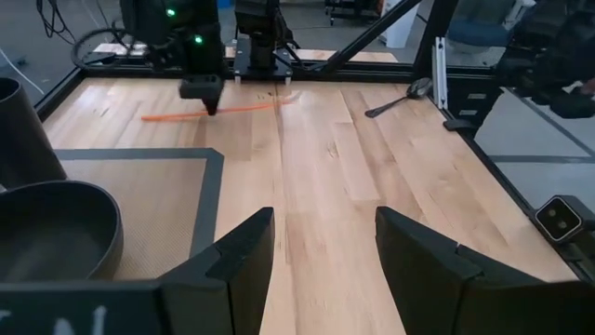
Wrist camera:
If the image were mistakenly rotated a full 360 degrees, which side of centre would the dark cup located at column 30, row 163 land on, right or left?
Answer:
Left.
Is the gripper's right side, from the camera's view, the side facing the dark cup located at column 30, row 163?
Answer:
No.
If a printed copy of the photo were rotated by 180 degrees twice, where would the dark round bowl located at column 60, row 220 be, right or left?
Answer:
Left.
